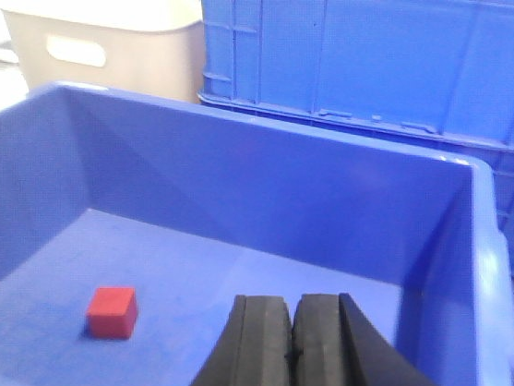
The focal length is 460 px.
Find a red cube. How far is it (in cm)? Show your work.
Position in the image: (112, 313)
Edges: (112, 287), (112, 338)
Size in pixels = 338 − 287 = 51 px
Physical size ≈ 4.8 cm
Depth = focal length × physical size ÷ size in pixels = 460 × 4.8 ÷ 51 = 43.3 cm
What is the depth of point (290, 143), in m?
0.465
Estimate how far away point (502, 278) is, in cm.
29.5
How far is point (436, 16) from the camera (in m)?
0.419
